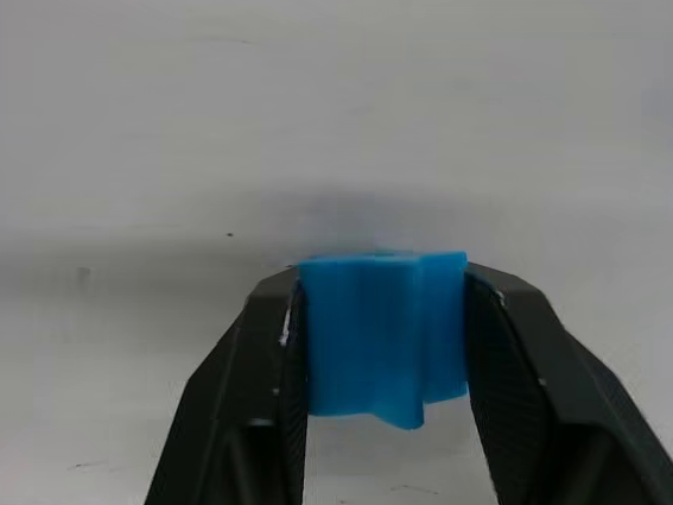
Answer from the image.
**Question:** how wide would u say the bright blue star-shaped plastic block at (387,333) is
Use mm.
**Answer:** 29 millimetres.

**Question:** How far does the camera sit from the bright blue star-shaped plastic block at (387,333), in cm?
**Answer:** 8.2 centimetres.

